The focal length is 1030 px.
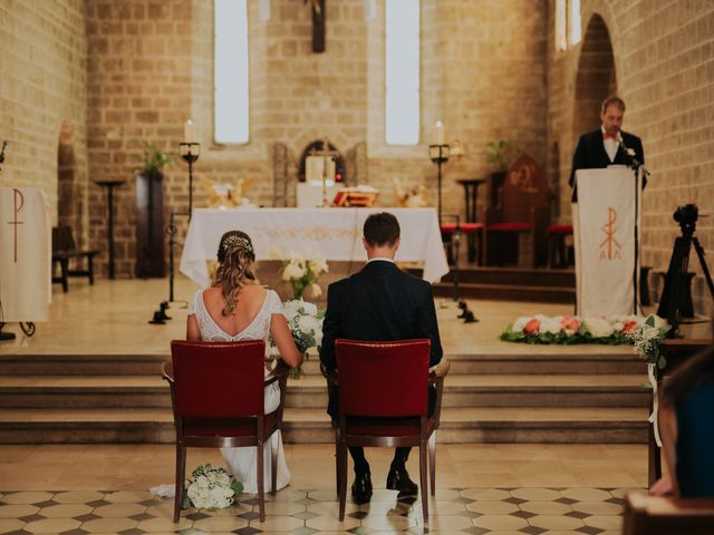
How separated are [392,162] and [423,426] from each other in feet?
36.3

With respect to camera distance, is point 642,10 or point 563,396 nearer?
point 563,396

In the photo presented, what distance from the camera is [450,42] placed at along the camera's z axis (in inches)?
601

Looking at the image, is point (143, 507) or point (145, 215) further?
point (145, 215)

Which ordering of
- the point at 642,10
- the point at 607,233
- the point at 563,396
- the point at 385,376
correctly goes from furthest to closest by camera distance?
the point at 642,10 > the point at 607,233 > the point at 563,396 > the point at 385,376

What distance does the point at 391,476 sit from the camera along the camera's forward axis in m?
5.06

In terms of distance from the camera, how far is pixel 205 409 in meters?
4.54

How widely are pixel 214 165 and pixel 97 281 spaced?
254 centimetres

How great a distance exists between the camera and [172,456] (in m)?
5.91

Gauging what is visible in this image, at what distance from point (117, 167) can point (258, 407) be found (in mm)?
11364

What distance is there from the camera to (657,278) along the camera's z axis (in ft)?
33.8

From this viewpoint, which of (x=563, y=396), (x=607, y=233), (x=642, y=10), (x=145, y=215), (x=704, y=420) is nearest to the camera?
(x=704, y=420)

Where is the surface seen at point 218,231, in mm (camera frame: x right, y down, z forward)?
(-1164, -304, 8664)

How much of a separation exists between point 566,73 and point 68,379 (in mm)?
9393

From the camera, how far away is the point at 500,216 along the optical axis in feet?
45.3

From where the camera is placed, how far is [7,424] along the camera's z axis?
624cm

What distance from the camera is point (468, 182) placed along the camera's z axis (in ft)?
47.2

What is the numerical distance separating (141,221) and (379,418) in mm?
10533

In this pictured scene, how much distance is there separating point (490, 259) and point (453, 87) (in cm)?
329

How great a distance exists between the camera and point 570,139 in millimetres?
13875

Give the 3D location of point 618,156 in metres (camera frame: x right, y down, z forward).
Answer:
(2.03, -0.86, 8.04)

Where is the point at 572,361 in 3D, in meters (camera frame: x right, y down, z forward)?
(1.47, 0.64, 7.04)

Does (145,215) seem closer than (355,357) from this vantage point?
No
